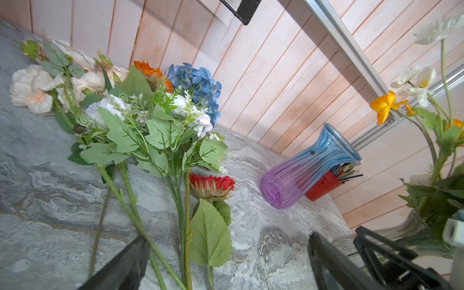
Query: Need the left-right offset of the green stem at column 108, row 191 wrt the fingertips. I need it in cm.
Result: 16.1 cm left
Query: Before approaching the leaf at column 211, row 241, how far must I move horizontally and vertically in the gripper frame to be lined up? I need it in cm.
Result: 2.2 cm left, then 14.3 cm down
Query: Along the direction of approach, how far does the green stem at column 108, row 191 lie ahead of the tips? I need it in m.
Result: 0.116 m
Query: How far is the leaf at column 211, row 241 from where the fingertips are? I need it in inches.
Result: 7.0 in
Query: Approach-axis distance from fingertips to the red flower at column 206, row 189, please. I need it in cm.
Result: 15.7 cm
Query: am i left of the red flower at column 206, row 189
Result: No
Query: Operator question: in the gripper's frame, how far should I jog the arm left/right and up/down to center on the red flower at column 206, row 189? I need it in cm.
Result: 3.2 cm left, then 9.3 cm down
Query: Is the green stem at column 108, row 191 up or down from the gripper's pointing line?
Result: Down
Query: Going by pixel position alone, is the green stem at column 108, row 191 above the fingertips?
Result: Yes
